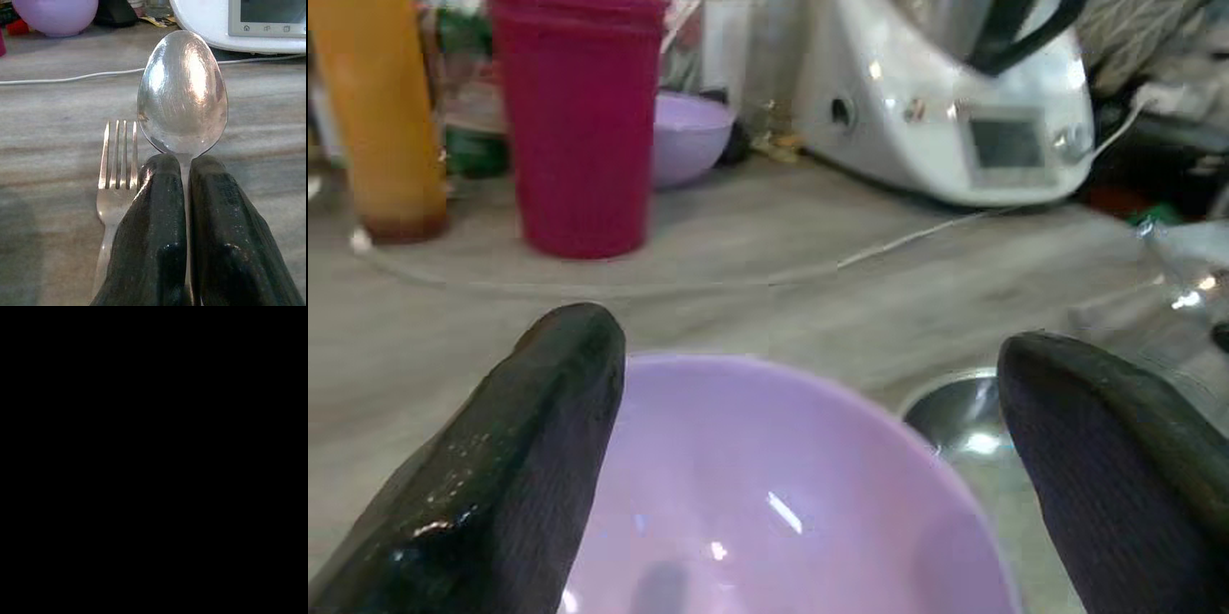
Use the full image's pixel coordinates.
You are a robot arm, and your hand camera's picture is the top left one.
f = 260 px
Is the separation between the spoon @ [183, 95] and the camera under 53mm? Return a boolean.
False
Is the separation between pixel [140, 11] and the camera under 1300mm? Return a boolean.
True
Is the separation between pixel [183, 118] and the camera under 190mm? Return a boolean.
True
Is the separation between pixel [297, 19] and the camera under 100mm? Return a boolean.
False
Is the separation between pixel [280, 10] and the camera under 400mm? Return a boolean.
True
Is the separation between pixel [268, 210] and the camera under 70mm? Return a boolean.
False
